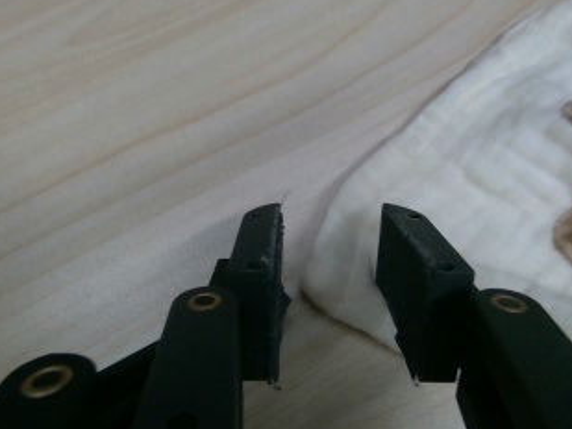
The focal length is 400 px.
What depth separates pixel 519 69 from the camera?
141 mm

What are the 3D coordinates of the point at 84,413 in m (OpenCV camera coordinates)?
(-0.027, 0.027, 0.054)

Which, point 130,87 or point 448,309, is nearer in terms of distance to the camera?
point 448,309

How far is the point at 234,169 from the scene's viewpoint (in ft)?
0.416

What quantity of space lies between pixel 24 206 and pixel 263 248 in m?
0.087

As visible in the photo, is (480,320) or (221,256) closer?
(480,320)

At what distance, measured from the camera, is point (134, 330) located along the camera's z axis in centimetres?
11.0

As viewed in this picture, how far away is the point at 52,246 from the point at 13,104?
0.178 ft

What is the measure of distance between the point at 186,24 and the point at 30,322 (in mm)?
111

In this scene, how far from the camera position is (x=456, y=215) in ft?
0.398

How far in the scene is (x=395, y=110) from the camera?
13.5 centimetres

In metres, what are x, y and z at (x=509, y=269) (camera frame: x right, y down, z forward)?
(0.066, 0.016, 0.115)

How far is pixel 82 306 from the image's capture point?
11.2cm

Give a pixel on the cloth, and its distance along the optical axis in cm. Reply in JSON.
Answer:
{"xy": [497, 176], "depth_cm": 12.6}

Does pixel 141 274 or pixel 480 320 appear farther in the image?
pixel 141 274

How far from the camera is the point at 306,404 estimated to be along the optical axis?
0.103 m

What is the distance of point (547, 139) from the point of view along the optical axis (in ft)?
0.429
